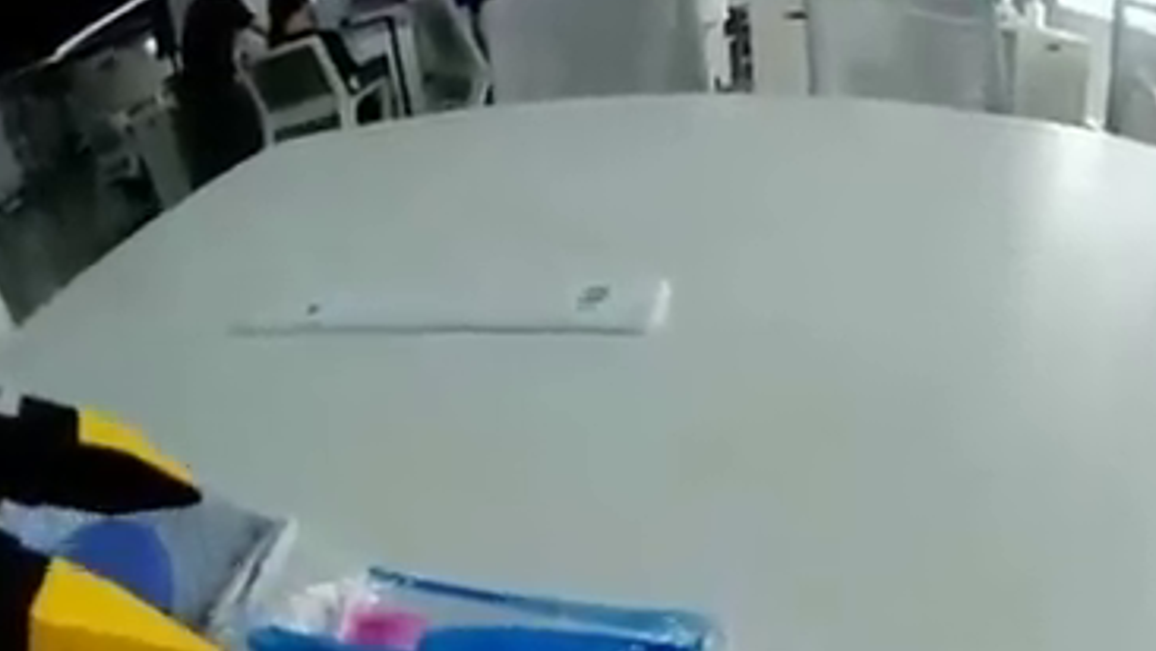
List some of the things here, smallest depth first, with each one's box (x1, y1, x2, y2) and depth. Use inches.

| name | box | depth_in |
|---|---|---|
| office chair | [250, 35, 385, 142] | 88.2 |
| office chair | [111, 95, 193, 209] | 117.9 |

